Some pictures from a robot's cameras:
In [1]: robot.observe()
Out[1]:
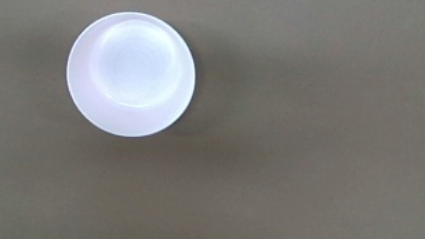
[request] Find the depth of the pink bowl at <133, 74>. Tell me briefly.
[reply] Estimated at 53.8 cm.
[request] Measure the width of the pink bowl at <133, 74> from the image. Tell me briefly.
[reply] About 12.5 cm.
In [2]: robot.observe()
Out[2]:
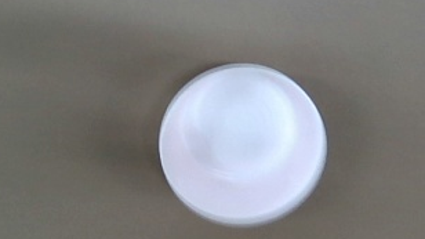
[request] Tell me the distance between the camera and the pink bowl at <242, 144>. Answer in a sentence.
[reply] It's 42.7 cm away.
